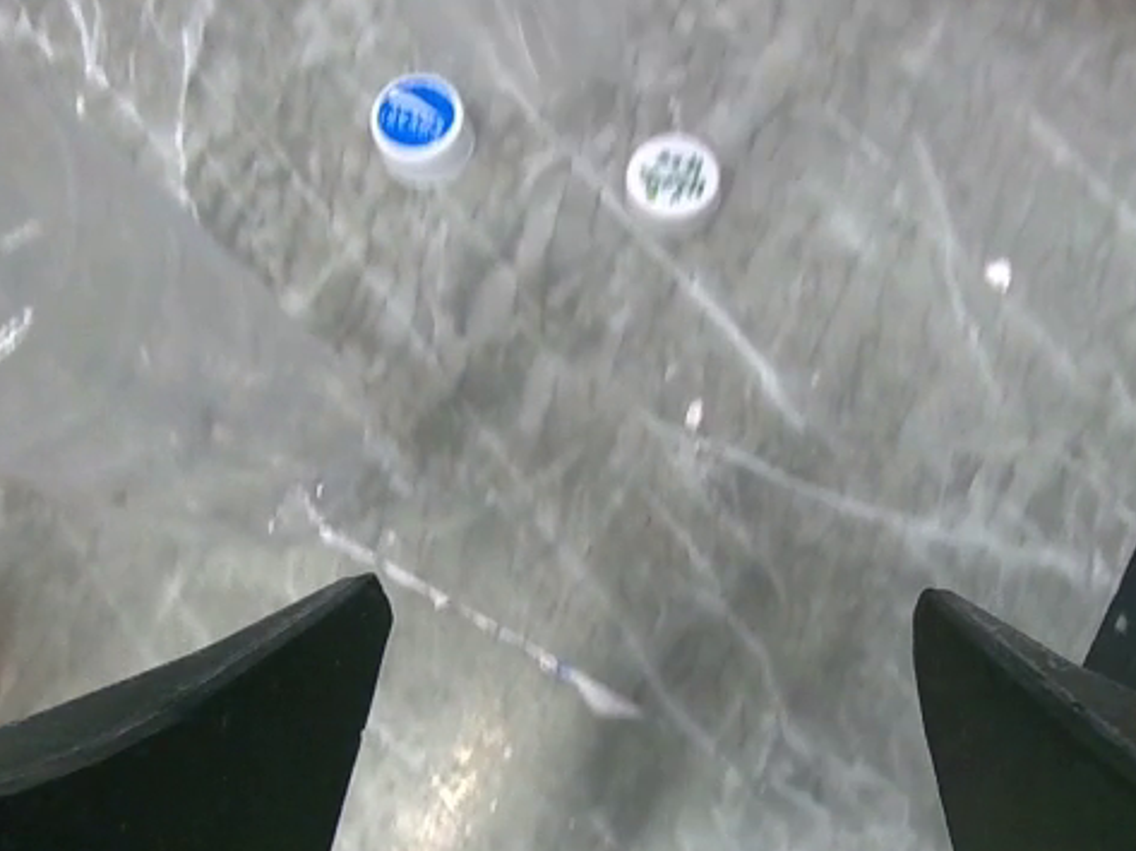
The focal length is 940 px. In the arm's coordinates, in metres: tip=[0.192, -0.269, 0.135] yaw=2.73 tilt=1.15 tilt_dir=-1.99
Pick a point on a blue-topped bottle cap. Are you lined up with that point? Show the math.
Blue-topped bottle cap: pixel (423, 133)
Where the gripper would land, going straight down: (663, 673)
Offset right in the image: about -0.078 m
Offset up in the image: about 0.163 m
Image right, in the arm's axes = (cos(yaw), sin(yaw)) = (cos(2.73), sin(2.73)) = (-0.916, 0.400)
Image up, in the arm's axes = (-sin(yaw), cos(yaw)) = (-0.400, -0.916)
Move = offset right * image right + offset up * image up = -0.078 * (-0.916, 0.400) + 0.163 * (-0.400, -0.916) = (0.006, -0.181) m
Target = tip + move = (0.192, -0.269) + (0.006, -0.181) = (0.198, -0.450) m
Distance to move = sqrt(0.006^2 + (-0.181)^2) = 0.181 m
Lined up (within 0.02 m)? 0.181 >= 0.02, so no
